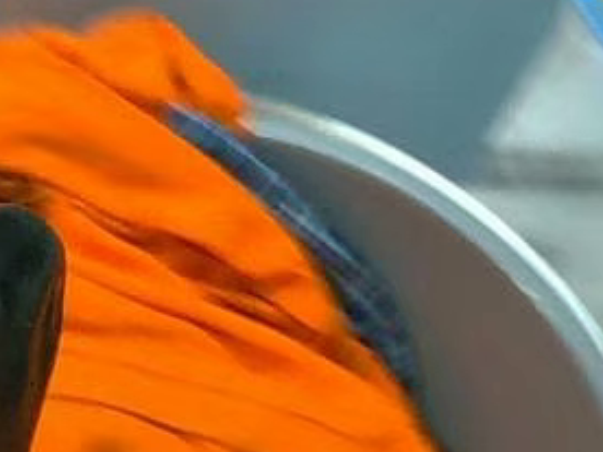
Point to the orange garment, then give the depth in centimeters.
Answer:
(138, 402), 24.8 centimeters

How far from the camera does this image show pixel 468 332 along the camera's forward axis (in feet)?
1.284

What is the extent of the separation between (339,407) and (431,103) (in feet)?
0.767

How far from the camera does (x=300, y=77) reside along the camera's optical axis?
0.435 m

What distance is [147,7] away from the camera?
0.384 metres

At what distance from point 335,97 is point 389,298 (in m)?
0.112

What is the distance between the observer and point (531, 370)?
37.0cm

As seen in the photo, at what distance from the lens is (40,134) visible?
11.90 inches

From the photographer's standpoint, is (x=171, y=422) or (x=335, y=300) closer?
(x=171, y=422)

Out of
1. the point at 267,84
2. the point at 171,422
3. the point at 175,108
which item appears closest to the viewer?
the point at 171,422

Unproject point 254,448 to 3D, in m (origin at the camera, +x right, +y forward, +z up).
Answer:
(-0.014, 0.254, -0.063)

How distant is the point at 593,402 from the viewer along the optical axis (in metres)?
0.342

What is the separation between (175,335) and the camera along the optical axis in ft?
0.899

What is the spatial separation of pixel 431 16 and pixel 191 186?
0.173 metres

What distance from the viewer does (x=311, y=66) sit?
0.432 meters

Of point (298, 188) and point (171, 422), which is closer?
point (171, 422)

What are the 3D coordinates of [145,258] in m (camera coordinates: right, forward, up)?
(-0.053, 0.298, -0.011)

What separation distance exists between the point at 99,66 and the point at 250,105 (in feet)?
0.236
